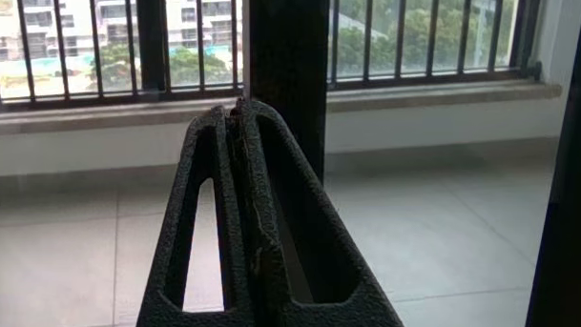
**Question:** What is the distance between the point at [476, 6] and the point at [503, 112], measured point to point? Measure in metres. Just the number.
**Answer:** 0.41

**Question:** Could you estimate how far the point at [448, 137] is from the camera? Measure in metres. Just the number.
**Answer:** 2.37

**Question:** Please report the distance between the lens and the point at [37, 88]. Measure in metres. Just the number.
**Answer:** 2.15

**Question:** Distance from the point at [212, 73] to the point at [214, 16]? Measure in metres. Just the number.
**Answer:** 0.22

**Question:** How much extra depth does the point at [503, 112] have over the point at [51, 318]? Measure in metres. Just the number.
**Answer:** 0.98

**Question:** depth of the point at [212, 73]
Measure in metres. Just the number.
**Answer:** 2.29

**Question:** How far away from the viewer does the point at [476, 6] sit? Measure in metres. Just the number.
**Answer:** 2.42

